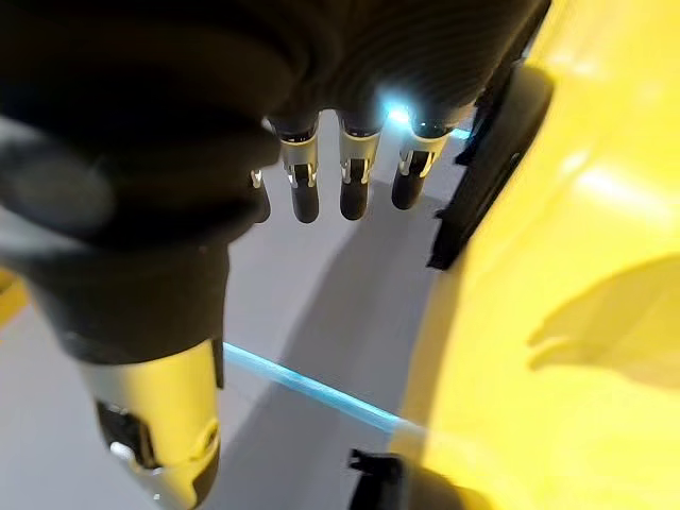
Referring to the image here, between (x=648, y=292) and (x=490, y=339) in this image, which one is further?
(x=490, y=339)

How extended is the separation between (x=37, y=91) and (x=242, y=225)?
0.037 m

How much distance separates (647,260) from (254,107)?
18.1 cm

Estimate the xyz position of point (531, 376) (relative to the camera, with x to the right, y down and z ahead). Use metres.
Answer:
(0.102, 0.056, 0.163)

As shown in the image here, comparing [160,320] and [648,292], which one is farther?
[648,292]

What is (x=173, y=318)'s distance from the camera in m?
0.066

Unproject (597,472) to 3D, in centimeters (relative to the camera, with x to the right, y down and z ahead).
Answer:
(9.1, 7.0, 10.8)

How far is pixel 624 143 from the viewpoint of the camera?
0.635 feet

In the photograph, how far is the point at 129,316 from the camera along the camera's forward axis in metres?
0.064

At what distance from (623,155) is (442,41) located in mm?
197

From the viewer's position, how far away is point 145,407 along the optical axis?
0.262 ft

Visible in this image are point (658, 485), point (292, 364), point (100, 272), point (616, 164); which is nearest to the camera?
point (100, 272)

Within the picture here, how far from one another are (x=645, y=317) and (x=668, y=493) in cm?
6.8

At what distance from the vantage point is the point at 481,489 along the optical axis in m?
0.152

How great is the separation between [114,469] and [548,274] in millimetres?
846

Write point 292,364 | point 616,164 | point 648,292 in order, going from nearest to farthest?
point 648,292 < point 616,164 < point 292,364

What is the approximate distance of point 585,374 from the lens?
136mm

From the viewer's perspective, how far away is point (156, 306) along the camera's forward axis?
0.063m

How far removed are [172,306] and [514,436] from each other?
0.165 m

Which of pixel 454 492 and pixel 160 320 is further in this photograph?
pixel 454 492

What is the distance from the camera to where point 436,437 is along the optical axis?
0.689 ft

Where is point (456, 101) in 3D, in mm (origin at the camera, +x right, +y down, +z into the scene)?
(31, -40, 80)

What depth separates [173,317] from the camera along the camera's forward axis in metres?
0.066
